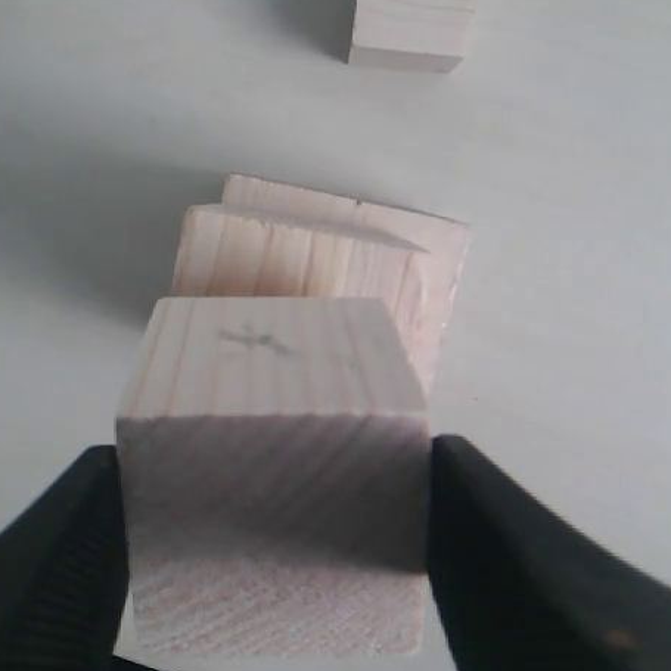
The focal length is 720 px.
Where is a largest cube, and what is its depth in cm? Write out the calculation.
Position in the image: (273, 441)
Edge pixels: (121, 477), (426, 477)
Span in the image = 426 - 121 = 305 px
Real span ~ 4.7 cm
Distance = focal length * real span / span in the image = 720 * 4.7 / 305 = 11.1 cm
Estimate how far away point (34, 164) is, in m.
0.317
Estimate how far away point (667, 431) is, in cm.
31.1
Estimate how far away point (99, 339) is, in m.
0.326
